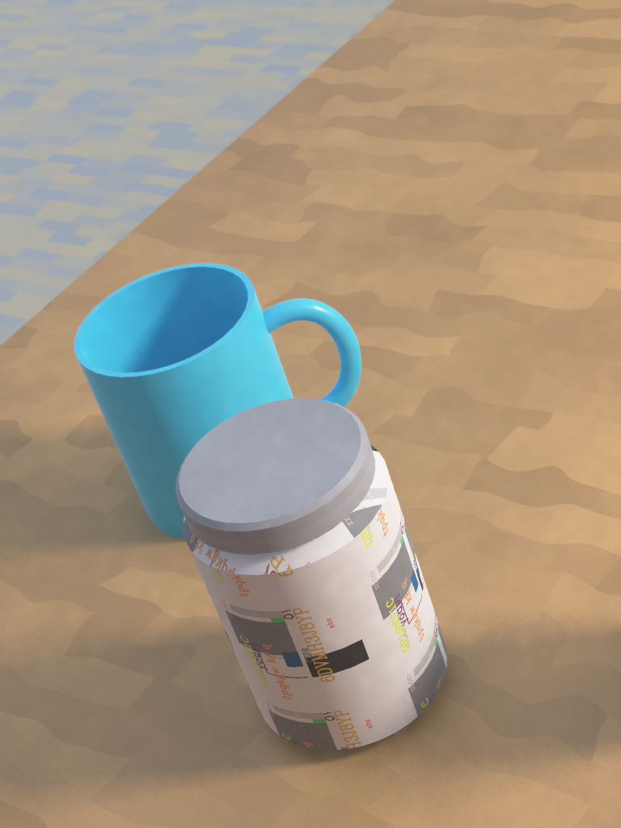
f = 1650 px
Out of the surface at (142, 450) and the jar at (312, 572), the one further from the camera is the surface at (142, 450).
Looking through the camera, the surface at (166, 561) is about 75.7 cm away.
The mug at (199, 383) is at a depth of 71.0 cm.
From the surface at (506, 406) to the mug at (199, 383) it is 15.6 cm.
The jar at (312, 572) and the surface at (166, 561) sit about 19.4 cm from each other.
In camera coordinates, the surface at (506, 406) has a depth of 77.7 cm.
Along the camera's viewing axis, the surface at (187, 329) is 78.8 cm out.
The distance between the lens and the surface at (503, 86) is 103.1 cm.
